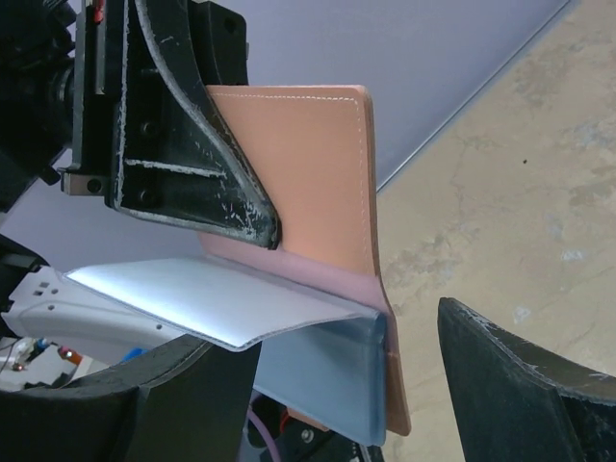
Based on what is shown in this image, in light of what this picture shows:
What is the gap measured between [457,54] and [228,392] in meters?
0.69

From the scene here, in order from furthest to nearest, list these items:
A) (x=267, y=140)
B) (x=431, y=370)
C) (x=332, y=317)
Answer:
1. (x=431, y=370)
2. (x=267, y=140)
3. (x=332, y=317)

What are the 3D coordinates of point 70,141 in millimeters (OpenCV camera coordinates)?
(-136, -52, 257)

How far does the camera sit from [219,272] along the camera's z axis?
0.545 feet

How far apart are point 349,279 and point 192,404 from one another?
0.232ft

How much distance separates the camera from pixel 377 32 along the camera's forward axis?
628 millimetres

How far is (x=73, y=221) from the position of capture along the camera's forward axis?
2.241 ft

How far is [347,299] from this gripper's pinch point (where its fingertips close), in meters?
0.004

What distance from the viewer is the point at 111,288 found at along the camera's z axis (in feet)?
0.46

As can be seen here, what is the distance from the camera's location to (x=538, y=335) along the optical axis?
1.078 ft

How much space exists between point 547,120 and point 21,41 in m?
0.49

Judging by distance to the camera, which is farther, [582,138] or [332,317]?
[582,138]

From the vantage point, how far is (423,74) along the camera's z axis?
2.184 ft

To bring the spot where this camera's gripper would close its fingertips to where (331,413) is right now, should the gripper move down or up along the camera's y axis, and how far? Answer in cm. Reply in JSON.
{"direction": "down", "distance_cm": 4.4}

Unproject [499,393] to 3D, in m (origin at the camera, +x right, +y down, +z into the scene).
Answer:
(0.040, 0.034, 0.082)

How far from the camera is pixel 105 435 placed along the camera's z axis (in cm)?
5.8

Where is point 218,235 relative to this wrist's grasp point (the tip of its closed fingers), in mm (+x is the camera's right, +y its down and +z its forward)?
(-50, -26, 25)

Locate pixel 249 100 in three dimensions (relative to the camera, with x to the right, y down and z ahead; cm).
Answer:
(-2.1, -4.7, 15.5)

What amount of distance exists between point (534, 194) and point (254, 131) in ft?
1.21

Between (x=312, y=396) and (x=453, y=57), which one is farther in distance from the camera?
(x=453, y=57)

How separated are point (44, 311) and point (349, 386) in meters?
0.38

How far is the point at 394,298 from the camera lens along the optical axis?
489 millimetres

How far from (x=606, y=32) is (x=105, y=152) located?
578mm

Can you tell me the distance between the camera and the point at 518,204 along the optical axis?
426 mm

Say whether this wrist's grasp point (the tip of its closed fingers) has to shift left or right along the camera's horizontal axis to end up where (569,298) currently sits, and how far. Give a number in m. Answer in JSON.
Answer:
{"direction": "right", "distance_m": 0.204}

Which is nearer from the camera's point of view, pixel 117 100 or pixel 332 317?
pixel 332 317

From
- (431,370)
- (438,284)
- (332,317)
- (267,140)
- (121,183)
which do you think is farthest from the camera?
(438,284)
